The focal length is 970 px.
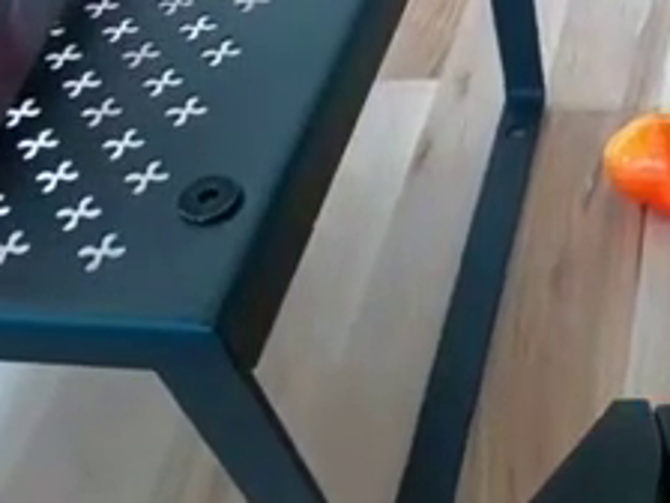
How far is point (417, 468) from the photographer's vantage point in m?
0.264

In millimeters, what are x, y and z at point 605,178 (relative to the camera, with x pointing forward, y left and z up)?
(322, -92, 25)

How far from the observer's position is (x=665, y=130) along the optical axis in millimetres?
291

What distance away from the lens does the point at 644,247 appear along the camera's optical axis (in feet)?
0.972

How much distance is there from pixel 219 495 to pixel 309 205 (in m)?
0.146

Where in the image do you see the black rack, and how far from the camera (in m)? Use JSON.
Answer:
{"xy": [49, 79], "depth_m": 0.185}

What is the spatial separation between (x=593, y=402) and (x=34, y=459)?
6.49 inches

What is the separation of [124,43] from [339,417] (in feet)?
0.443

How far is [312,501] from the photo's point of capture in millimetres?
159

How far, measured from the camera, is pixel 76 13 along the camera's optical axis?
0.199m

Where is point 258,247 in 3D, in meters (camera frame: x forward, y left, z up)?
(0.144, 0.010, 0.001)

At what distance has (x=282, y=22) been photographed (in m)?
0.180

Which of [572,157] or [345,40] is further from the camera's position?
[572,157]

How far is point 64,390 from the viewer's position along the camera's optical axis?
1.064ft

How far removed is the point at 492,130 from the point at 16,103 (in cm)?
20.7

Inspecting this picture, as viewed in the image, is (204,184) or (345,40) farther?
(345,40)

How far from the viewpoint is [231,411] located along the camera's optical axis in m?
0.146
